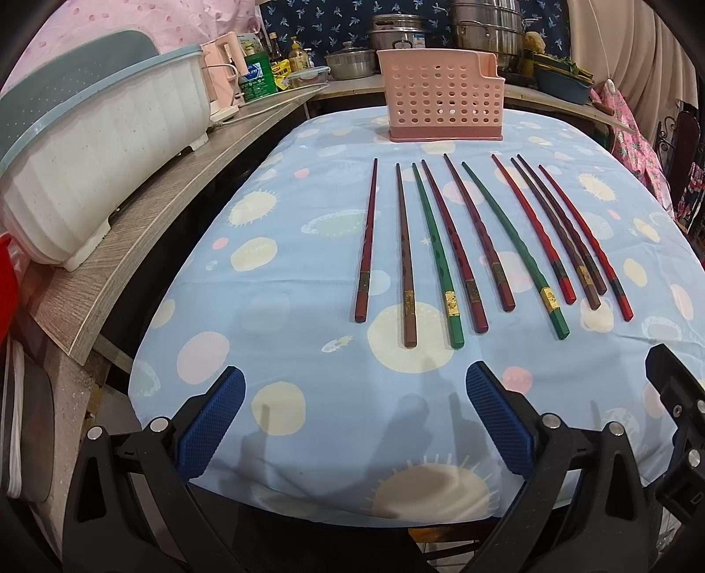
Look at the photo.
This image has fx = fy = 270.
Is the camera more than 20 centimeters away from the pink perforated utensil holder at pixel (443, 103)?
yep

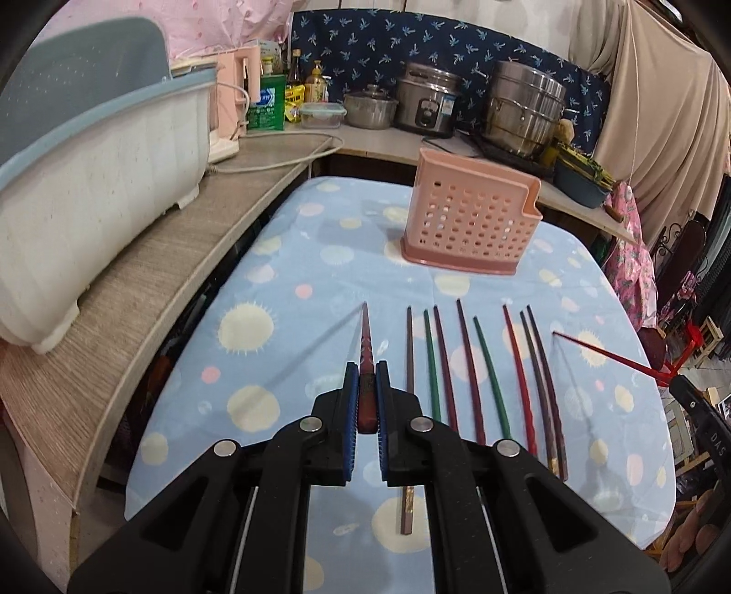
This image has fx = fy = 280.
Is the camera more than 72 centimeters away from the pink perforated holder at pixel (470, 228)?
nope

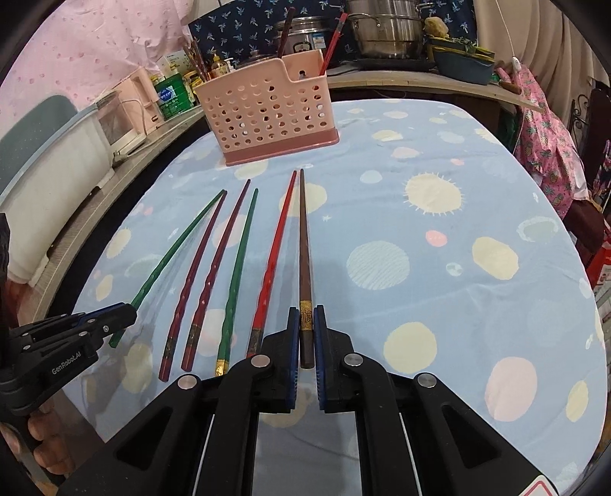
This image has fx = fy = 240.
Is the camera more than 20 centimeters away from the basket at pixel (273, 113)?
yep

